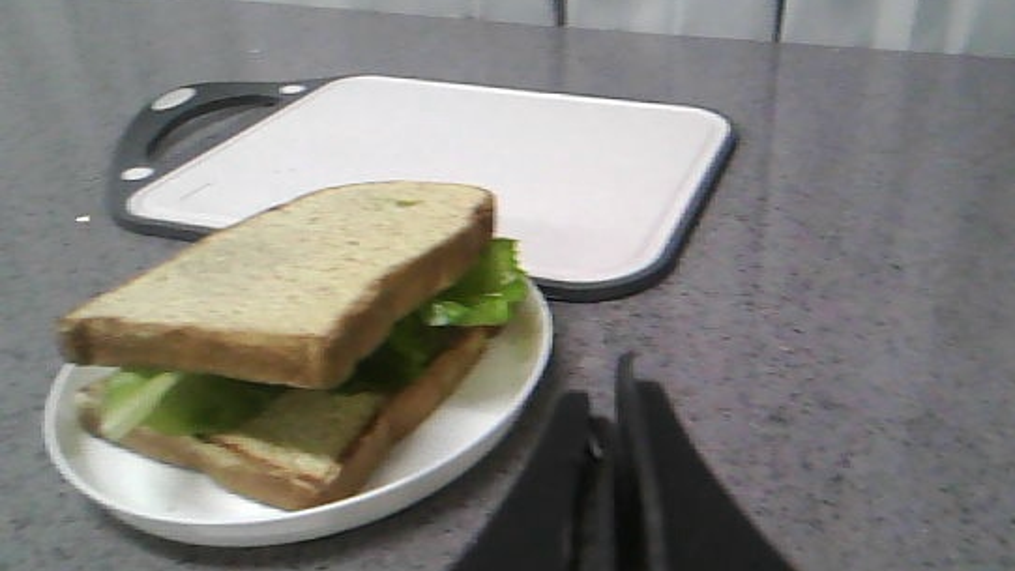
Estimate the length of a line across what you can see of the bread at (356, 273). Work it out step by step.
Actual size ~ 13.4 cm
Edge pixels: (142, 366), (493, 214)
Size in pixels = sqrt((493 - 142)**2 + (366 - 214)**2) = 382 px
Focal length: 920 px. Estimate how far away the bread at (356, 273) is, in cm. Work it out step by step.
Distance from the camera = focal length * actual size / size in pixels = 920 * 13.4 / 382 = 32.3 cm
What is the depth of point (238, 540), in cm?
28.9
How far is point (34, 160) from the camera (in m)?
0.586
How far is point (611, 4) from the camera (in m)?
0.822
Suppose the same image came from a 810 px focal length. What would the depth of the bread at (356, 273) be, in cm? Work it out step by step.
Distance from the camera = focal length * actual size / size in pixels = 810 * 13.4 / 382 = 28.4 cm
